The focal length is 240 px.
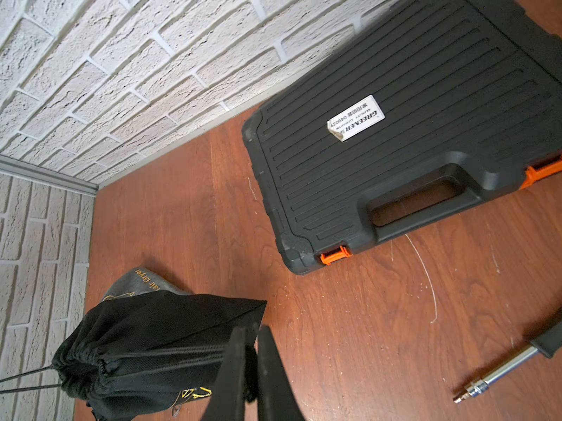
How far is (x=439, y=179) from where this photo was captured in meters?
0.312

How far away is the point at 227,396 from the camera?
0.060 m

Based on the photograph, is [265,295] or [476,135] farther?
[265,295]

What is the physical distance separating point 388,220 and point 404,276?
7.3cm

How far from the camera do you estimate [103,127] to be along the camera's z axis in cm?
52.9

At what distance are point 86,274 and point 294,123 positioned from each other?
846mm

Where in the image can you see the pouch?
[154,350]

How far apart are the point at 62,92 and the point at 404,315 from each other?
28.01 inches

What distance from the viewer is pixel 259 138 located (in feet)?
1.291

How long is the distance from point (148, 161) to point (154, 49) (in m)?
0.318

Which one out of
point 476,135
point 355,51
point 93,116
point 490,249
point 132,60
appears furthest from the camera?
point 93,116

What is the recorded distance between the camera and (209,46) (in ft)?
1.373

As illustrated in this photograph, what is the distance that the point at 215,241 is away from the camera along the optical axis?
48.7 cm

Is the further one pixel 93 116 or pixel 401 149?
pixel 93 116

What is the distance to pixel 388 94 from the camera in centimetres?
31.6

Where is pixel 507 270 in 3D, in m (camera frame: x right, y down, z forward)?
(0.256, 0.064, 0.307)

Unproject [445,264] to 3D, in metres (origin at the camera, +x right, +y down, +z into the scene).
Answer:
(0.206, 0.063, 0.330)

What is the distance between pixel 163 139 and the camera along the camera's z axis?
0.601m

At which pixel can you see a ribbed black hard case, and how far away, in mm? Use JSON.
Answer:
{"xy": [419, 139], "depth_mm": 293}
